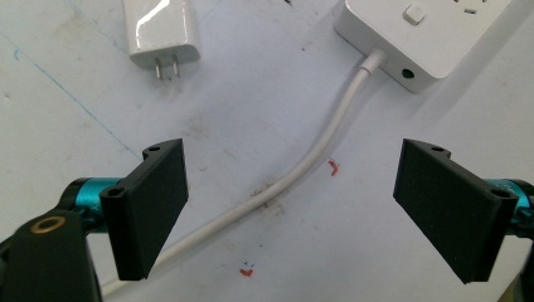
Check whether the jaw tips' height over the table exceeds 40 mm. Yes
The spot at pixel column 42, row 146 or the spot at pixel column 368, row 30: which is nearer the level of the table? spot at pixel column 42, row 146
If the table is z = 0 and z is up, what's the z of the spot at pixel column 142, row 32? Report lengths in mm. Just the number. 26
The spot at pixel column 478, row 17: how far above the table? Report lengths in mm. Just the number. 28
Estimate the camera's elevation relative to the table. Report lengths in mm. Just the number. 201
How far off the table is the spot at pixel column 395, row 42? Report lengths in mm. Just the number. 29
